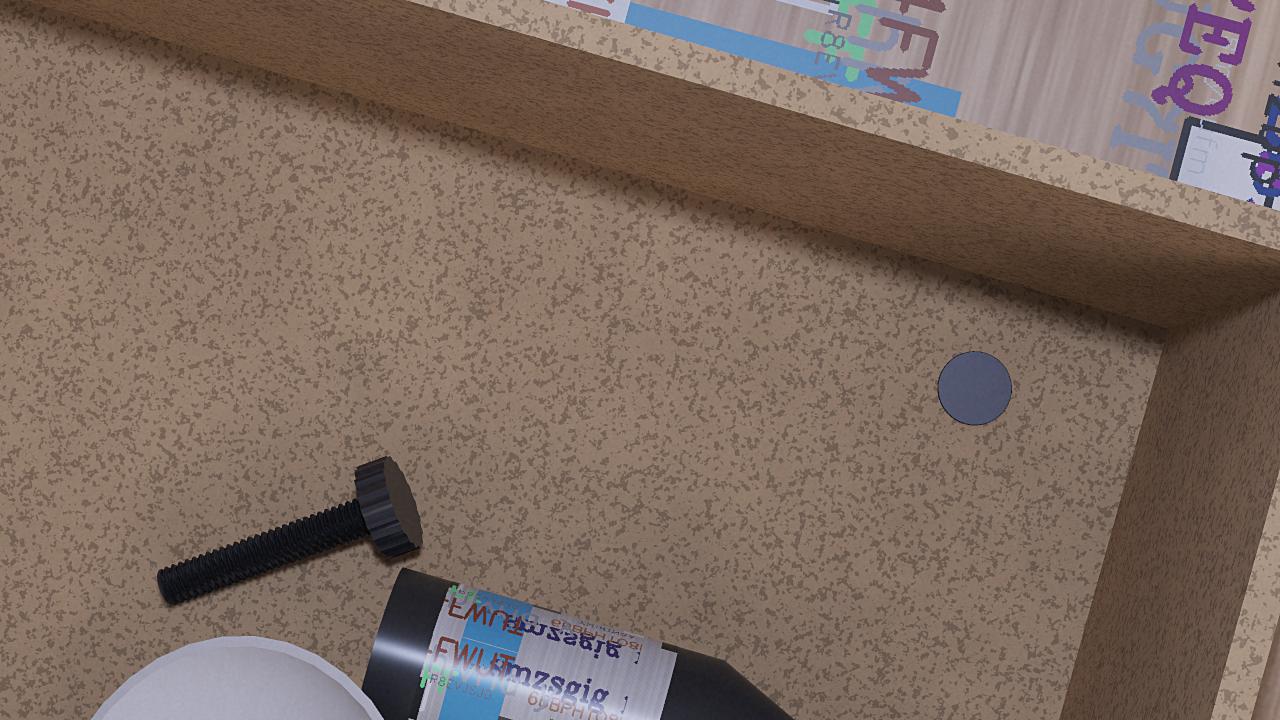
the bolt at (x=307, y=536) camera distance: 88.2 centimeters.
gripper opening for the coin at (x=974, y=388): 2.2 centimeters.
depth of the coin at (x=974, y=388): 90.0 centimeters.
